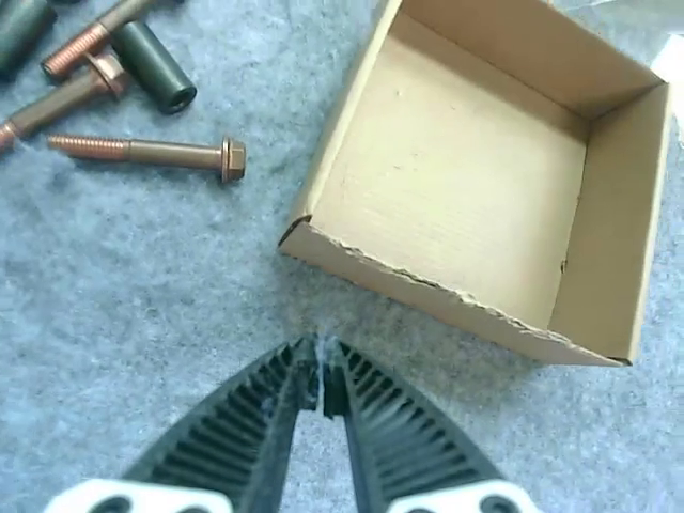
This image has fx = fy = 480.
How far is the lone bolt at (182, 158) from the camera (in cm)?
18.7
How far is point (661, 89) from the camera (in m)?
0.245
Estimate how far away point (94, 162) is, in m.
0.196
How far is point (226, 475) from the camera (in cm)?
8.1
